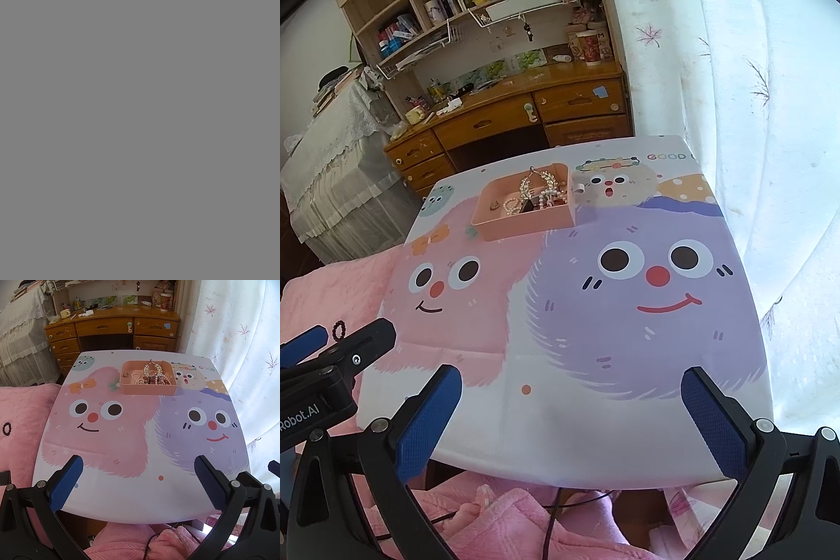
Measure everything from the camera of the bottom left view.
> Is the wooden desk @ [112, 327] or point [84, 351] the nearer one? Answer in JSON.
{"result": "wooden desk @ [112, 327]"}
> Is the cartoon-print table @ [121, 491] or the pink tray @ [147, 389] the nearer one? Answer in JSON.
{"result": "cartoon-print table"}
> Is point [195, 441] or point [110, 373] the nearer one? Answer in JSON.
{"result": "point [195, 441]"}
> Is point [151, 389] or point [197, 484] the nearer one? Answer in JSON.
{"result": "point [197, 484]"}
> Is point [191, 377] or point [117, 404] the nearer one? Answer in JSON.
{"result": "point [117, 404]"}
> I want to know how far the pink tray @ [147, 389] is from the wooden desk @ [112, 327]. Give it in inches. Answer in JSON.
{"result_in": 31}
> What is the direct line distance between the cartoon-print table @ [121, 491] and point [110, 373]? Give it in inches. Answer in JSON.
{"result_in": 16}
